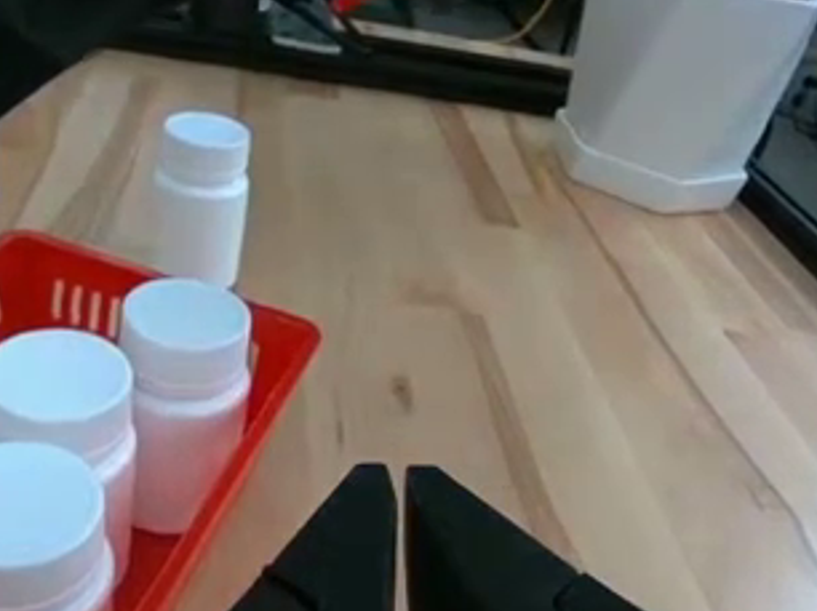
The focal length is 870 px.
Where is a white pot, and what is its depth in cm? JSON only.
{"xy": [692, 46], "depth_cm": 49.6}
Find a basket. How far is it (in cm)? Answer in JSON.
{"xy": [38, 284], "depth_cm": 29.2}
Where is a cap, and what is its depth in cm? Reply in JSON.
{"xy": [14, 537], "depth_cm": 17.1}
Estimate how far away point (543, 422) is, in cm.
35.6
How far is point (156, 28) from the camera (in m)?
0.62
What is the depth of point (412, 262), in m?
0.45
